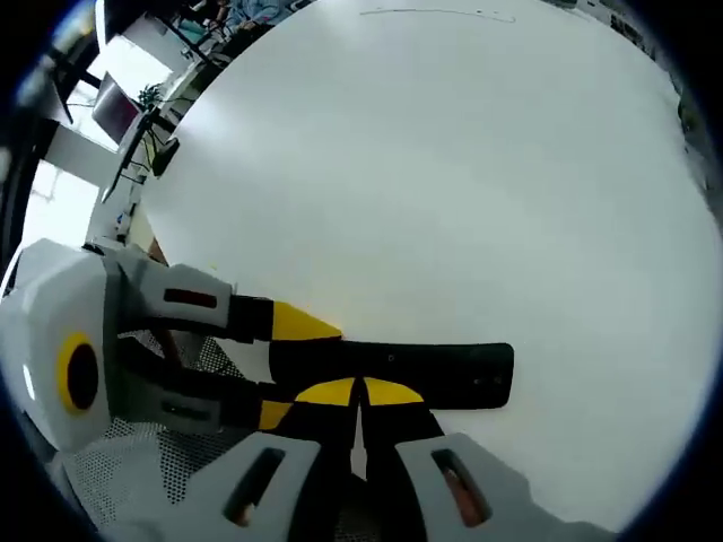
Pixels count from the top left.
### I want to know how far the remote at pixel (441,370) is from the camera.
approx. 11.3cm

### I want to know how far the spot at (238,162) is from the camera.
approx. 23.4cm

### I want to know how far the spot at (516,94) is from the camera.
approx. 13.4cm

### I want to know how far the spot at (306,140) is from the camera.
approx. 20.0cm

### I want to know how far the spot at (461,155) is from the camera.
approx. 14.5cm

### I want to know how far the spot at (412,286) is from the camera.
approx. 14.0cm

